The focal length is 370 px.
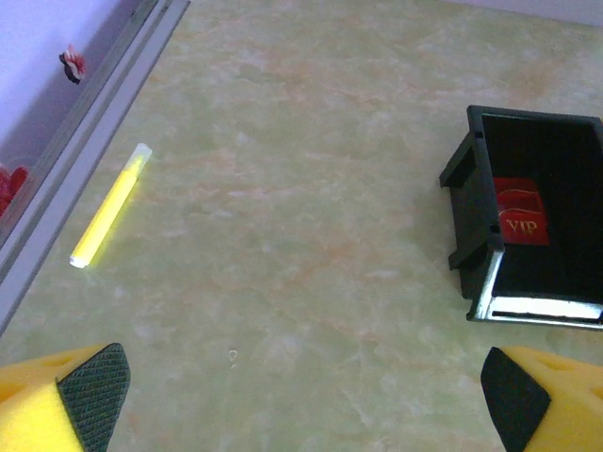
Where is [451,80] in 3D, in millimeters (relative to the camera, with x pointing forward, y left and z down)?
(452, -185, -179)

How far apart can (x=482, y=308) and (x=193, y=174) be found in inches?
11.36

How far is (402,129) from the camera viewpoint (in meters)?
0.412

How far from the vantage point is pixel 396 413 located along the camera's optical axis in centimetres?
28.3

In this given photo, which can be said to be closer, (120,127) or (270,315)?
(270,315)

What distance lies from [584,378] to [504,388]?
2.0 centimetres

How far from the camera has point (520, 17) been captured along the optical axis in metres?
0.516

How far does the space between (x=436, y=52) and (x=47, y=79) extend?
471 millimetres

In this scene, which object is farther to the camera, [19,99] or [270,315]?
[19,99]

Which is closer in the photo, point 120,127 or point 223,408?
point 223,408

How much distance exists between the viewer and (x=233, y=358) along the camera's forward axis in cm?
29.6

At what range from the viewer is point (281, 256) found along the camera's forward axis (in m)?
0.338

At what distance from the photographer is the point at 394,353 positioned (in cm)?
30.3

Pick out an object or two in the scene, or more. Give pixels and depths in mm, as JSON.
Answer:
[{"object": "yellow marker", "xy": [111, 206], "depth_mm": 340}]

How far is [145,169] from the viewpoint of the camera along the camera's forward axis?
37.4 centimetres

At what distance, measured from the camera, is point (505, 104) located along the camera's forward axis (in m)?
0.439

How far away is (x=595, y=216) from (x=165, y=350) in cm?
37.5

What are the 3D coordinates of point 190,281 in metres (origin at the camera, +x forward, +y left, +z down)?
(0.323, 0.097, 0.048)
